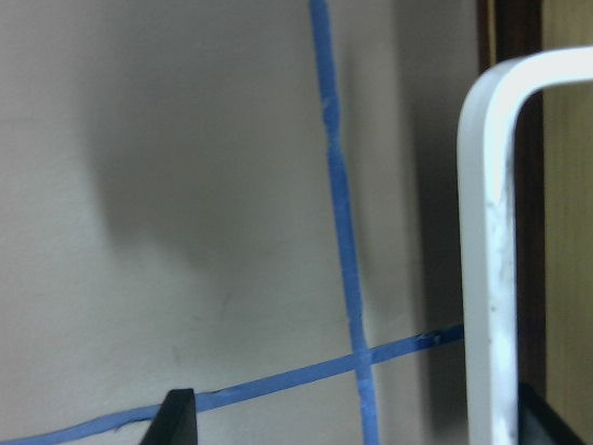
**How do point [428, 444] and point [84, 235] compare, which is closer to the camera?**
point [84, 235]

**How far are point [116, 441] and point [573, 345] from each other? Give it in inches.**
8.7 in

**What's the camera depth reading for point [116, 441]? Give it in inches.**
10.2 in

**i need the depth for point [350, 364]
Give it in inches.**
11.3 in

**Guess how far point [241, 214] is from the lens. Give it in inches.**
10.1 in

